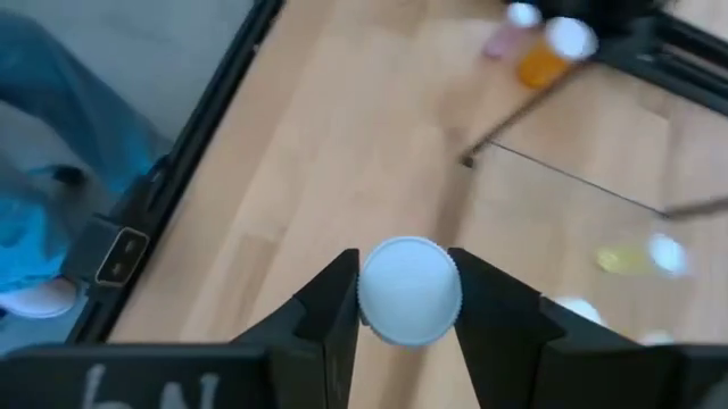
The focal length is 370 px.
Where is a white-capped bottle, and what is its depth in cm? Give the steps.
Pixel: (411, 289)
Opposite edges: (410, 236), (410, 345)
Span in pixels = 345 - 236 = 109 px
True span ≈ 2.6 cm
Distance = focal length * true span / span in pixels = 370 * 2.6 / 109 = 8.8 cm
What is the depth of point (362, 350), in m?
0.324
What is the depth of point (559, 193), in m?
0.345
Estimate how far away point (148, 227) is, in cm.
31.1
